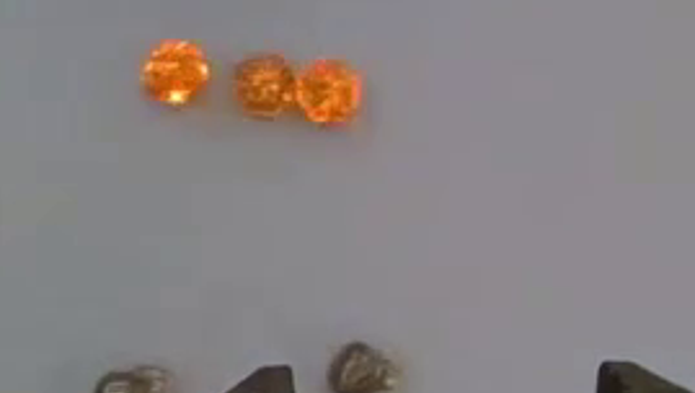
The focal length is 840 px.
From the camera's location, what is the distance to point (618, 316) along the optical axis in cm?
30.8

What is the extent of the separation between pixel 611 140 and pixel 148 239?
178 mm

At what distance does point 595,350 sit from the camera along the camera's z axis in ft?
0.995

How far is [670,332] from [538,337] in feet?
0.167

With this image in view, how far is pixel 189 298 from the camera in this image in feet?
0.967

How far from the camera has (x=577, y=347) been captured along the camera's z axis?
0.303m

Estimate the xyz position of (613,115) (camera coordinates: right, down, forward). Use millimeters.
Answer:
(103, -31, 329)

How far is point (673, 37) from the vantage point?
1.115ft

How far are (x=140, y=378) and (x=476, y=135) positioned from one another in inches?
5.95

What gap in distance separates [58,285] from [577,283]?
0.187 metres

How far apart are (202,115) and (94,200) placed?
5.0cm

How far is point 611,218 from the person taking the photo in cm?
31.8

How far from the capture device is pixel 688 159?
1.072ft

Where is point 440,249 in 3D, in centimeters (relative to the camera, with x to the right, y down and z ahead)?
(3.4, 2.0, 30.8)

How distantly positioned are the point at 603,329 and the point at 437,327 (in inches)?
2.45

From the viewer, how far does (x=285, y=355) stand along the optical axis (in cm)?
29.2

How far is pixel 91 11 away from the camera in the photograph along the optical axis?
12.61 inches

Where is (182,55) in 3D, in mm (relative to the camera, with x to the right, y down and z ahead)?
(-60, -50, 311)
